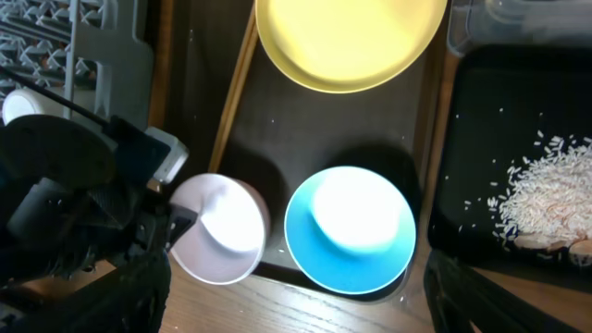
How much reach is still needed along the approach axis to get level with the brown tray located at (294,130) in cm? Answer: 24.8 cm.
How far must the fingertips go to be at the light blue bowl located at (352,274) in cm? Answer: 23.0 cm.
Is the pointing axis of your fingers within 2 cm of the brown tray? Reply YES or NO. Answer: NO.
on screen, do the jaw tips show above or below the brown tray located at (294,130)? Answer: Below.
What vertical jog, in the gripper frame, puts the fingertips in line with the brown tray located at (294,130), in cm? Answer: Down: 3.3 cm.
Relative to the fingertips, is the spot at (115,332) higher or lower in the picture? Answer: Lower.
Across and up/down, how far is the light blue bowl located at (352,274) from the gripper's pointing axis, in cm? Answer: Right: 5.9 cm and down: 15.5 cm.
